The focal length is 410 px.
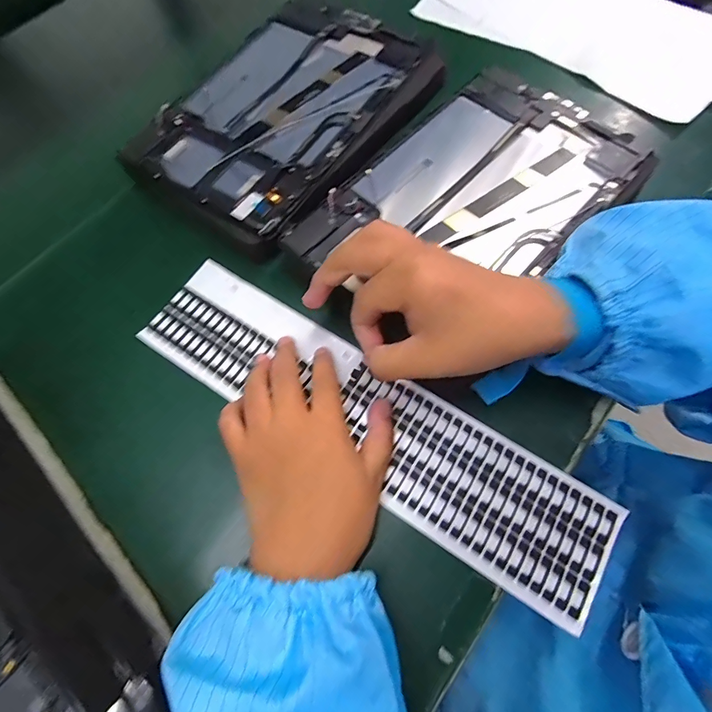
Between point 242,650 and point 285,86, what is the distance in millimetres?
385

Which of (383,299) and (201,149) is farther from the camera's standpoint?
(201,149)

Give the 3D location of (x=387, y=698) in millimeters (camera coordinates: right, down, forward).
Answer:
(13, 140, 168)

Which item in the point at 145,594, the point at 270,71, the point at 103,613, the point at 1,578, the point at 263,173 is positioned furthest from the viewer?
the point at 270,71

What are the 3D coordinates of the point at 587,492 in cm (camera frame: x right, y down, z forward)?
(13.4, 7.9, 23.6)

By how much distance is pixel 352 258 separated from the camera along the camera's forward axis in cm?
21.8

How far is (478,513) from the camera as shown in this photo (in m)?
0.235

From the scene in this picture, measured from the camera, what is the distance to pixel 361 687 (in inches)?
6.38

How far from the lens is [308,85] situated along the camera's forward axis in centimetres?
34.1

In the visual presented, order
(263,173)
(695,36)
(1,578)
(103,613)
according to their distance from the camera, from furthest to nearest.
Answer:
(695,36)
(263,173)
(103,613)
(1,578)

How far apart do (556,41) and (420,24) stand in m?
0.183

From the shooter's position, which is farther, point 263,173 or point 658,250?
point 263,173

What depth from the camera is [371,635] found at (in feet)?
0.580

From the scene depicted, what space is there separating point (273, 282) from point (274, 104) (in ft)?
0.508

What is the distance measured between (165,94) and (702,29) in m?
0.828

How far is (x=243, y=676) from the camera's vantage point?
0.158 metres

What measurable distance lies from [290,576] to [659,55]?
1.883 feet

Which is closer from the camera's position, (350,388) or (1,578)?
(1,578)

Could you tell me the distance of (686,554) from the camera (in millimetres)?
217

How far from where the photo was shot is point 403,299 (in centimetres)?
19.6

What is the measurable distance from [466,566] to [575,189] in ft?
0.866

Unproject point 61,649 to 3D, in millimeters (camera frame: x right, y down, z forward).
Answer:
(-111, 110, 153)

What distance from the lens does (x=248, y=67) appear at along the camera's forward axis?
1.140 ft
